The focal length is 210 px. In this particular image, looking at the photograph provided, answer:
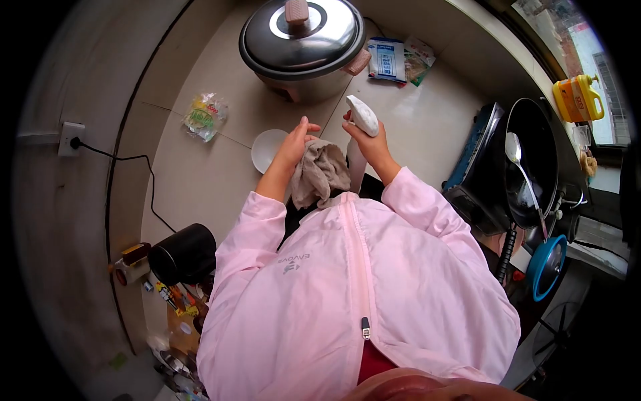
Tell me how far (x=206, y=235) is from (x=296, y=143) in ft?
1.60

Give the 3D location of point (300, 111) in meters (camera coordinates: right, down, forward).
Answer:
(-0.065, -0.229, 0.523)

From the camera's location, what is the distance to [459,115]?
1.720ft

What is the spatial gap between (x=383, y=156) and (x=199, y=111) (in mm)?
569

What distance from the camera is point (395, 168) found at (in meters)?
0.36

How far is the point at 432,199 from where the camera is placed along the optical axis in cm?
33.7

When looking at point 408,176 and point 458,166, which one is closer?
point 408,176

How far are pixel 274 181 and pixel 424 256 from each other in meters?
0.26

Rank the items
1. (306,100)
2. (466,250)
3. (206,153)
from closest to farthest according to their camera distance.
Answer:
(466,250), (306,100), (206,153)

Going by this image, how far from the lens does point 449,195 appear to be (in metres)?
0.52

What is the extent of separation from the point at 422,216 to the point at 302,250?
0.22m

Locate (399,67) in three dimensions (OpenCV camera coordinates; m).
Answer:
(0.223, -0.383, 0.493)

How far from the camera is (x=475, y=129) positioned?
1.651ft

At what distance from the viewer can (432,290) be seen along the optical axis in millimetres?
179

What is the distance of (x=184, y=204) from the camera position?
0.58 meters

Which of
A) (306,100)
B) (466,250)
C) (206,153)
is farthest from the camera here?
(206,153)

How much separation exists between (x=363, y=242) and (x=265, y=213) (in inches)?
7.03

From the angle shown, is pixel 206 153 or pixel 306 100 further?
pixel 206 153

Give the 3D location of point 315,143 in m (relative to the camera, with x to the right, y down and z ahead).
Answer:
(-0.016, -0.094, 0.364)

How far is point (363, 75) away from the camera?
529 millimetres

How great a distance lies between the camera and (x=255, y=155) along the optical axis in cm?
51.6

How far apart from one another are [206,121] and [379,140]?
1.690 feet
